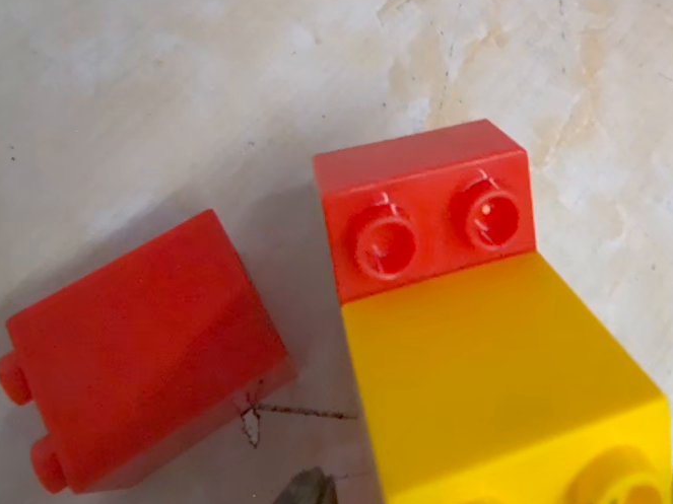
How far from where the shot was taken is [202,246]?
14.4 cm

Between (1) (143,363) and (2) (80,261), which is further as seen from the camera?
(2) (80,261)

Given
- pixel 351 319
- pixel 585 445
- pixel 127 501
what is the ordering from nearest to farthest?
pixel 585 445, pixel 351 319, pixel 127 501

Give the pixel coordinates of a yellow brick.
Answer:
[501,374]

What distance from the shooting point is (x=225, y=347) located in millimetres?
139

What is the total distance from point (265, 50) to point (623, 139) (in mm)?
103

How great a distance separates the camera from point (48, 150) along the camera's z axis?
18.3 cm

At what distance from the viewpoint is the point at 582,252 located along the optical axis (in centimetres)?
17.3

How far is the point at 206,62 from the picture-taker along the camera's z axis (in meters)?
0.188

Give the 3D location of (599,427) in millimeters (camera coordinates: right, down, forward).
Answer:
(31, 19, 79)

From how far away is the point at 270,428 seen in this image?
0.543ft

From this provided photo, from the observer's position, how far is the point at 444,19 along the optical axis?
7.48 inches

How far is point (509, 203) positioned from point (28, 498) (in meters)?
0.116

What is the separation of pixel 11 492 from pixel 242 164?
77 millimetres

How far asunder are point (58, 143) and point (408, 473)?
13.5 centimetres

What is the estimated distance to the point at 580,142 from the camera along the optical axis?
0.591 feet

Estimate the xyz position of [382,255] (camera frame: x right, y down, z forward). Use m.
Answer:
(0.008, 0.000, 0.109)
